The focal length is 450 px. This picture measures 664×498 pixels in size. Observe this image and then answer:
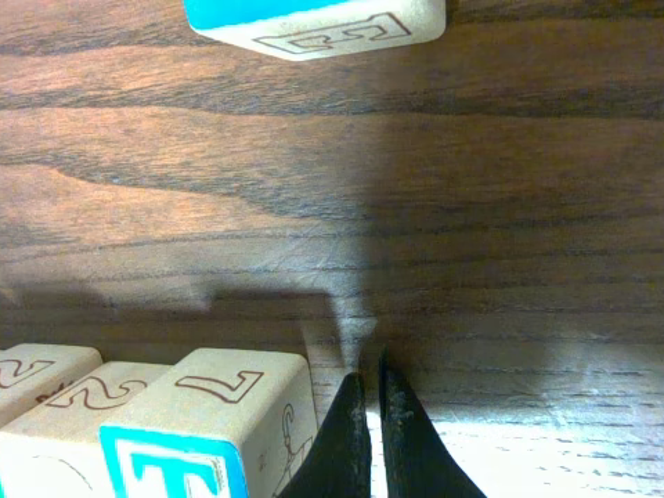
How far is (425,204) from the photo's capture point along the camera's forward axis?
0.276 ft

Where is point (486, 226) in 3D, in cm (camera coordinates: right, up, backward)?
(2.9, 0.4, -8.1)

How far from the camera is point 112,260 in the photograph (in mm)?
114

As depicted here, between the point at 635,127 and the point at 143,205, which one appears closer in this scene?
the point at 635,127

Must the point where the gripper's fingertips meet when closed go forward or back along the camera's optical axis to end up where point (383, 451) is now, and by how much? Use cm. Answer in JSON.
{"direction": "back", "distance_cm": 3.1}

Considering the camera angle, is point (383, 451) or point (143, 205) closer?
point (383, 451)

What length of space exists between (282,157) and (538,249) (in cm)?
5.3

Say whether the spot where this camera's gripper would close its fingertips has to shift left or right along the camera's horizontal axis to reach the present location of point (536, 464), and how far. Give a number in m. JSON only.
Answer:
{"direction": "right", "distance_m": 0.036}

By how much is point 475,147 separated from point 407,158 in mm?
12

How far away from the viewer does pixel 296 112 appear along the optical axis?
0.088 meters

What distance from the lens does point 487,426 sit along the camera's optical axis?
0.091 m

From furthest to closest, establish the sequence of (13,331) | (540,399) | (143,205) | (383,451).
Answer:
(13,331) → (143,205) → (540,399) → (383,451)

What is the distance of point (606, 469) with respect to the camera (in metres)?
0.085

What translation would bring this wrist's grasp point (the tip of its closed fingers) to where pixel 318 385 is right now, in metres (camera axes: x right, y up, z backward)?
(-0.009, 0.003, -0.008)

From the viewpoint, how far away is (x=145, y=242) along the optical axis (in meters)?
0.109

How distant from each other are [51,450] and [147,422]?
0.077 ft

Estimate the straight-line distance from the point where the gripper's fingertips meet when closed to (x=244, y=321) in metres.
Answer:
0.033

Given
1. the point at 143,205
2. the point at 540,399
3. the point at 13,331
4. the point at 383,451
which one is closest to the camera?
the point at 383,451

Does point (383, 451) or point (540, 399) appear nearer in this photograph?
point (383, 451)

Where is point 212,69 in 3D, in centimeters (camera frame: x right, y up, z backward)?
(-2.4, 3.6, -9.2)

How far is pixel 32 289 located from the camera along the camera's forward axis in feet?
0.416

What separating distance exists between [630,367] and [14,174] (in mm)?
146

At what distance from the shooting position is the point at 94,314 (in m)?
0.121

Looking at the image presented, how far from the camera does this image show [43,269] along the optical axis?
0.123 meters

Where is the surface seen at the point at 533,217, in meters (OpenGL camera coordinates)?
(0.036, 0.006, -0.078)

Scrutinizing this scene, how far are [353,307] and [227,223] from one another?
33 millimetres

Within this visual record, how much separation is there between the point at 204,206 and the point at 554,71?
2.92 inches
